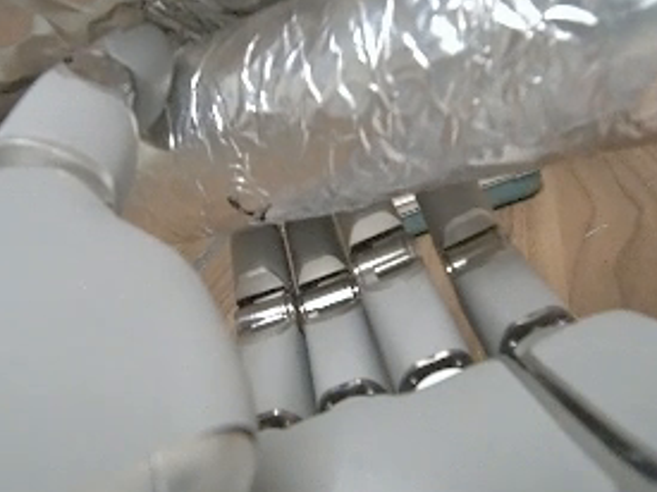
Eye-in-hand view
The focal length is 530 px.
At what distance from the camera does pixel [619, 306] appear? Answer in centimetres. 21.2
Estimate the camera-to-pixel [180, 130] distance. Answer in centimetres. 9.9
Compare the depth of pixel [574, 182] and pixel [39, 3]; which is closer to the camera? pixel [39, 3]
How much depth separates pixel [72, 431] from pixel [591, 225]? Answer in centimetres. 22.6
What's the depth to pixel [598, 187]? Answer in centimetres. 30.4
